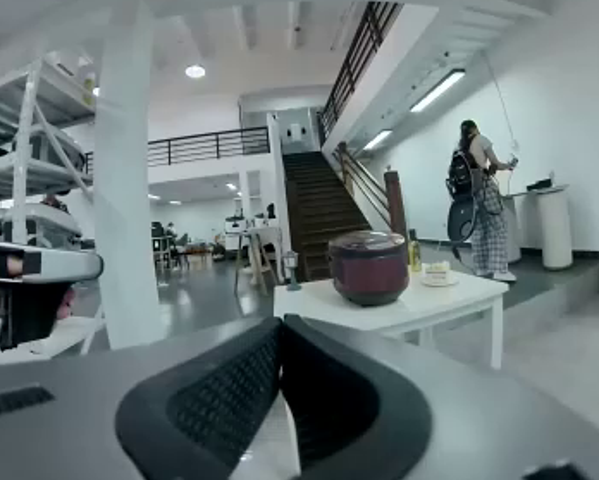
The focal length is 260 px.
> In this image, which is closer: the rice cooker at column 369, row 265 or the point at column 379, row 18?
The rice cooker at column 369, row 265.
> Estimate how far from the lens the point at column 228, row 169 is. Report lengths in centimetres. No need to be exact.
Approx. 701 cm.
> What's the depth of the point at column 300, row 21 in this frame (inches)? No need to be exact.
Approx. 222 in.
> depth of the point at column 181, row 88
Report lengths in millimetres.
Approx. 6783 mm.
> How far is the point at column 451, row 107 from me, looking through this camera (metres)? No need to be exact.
Approx. 3.34 m.
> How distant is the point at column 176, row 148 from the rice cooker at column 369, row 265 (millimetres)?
Approx. 7792 mm.
